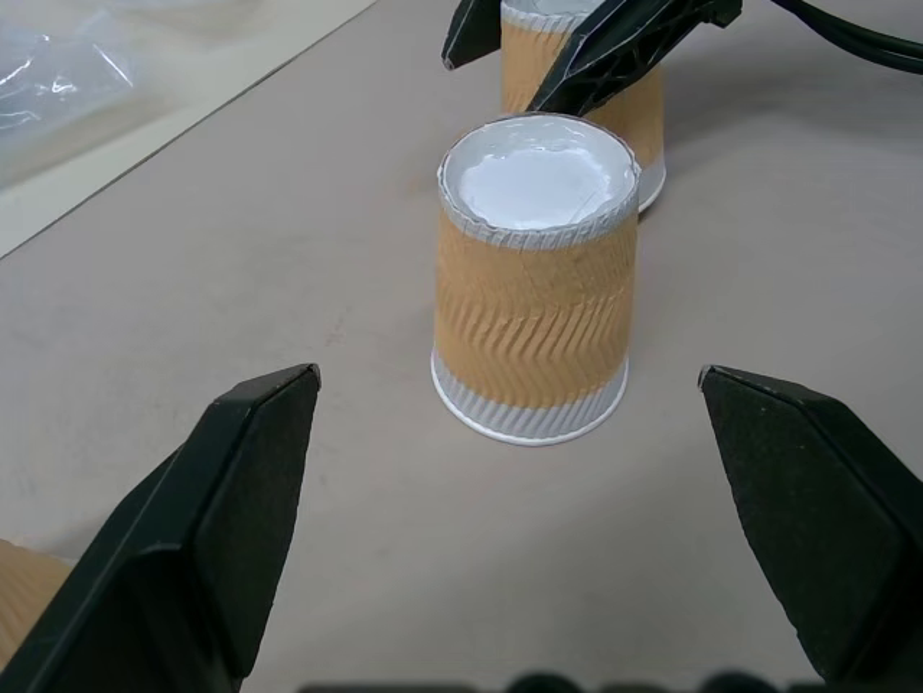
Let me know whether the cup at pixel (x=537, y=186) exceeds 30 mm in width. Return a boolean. true
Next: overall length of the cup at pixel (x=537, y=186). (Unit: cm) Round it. The span of the cup at pixel (x=537, y=186) along its longest direction is 11 cm.
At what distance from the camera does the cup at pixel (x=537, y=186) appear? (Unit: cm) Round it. In camera coordinates, the cup at pixel (x=537, y=186) has a depth of 16 cm.
